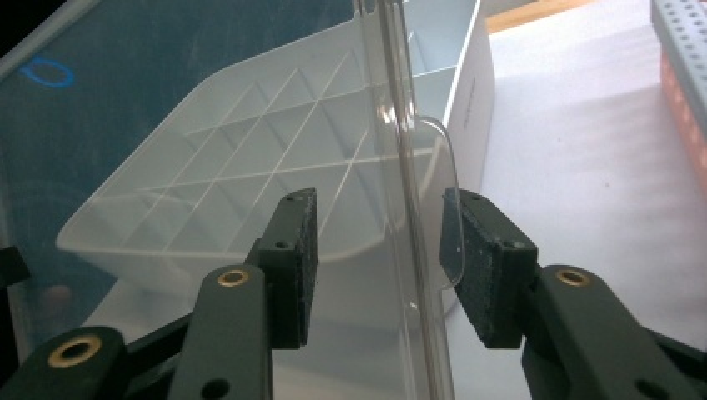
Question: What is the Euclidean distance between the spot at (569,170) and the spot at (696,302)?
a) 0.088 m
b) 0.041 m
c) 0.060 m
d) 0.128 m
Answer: a)

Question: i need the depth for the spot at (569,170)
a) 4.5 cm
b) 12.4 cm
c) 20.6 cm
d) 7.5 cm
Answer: c)

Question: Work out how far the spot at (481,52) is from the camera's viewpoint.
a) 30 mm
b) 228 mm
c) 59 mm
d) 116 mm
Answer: b)

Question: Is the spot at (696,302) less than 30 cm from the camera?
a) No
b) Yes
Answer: b)

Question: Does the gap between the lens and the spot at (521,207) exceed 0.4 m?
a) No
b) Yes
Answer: a)

